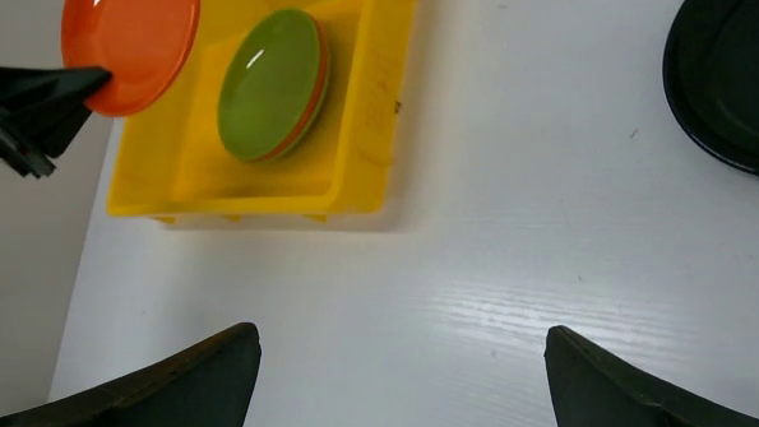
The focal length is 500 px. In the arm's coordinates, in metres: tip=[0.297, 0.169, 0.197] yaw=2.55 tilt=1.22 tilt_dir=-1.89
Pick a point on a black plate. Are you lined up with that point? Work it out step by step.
Black plate: pixel (741, 45)
Going straight down, the gripper lands at: (592, 370)
Error right in the image ≈ 0.098 m
Error up in the image ≈ 0.167 m
Image right, in the arm's axes = (cos(yaw), sin(yaw)) = (cos(2.55), sin(2.55)) = (-0.830, 0.558)
Image up, in the arm's axes = (-sin(yaw), cos(yaw)) = (-0.558, -0.830)
Move = error right · image right + error up · image up = 0.098 · (-0.830, 0.558) + 0.167 · (-0.558, -0.830) = (-0.175, -0.084) m
New position = tip + move = (0.297, 0.169) + (-0.175, -0.084) = (0.122, 0.085) m
Distance to move = √((-0.175)² + (-0.084)²) = 0.194 m
Lined up (within 0.02 m)? 0.194 ≥ 0.02, so no
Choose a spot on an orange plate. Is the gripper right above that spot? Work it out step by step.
Orange plate: pixel (129, 19)
Going straight down, the gripper lands at: (592, 370)
Error right in the image ≈ -0.290 m
Error up in the image ≈ 0.276 m
Image right, in the arm's axes = (cos(yaw), sin(yaw)) = (cos(2.55), sin(2.55)) = (-0.830, 0.558)
Image up, in the arm's axes = (-sin(yaw), cos(yaw)) = (-0.558, -0.830)
Move = error right · image right + error up · image up = -0.290 · (-0.830, 0.558) + 0.276 · (-0.558, -0.830) = (0.087, -0.391) m
New position = tip + move = (0.297, 0.169) + (0.087, -0.391) = (0.384, -0.222) m
Distance to move = √(0.087² + (-0.391)²) = 0.401 m
Lined up (within 0.02 m)? 0.401 ≥ 0.02, so no
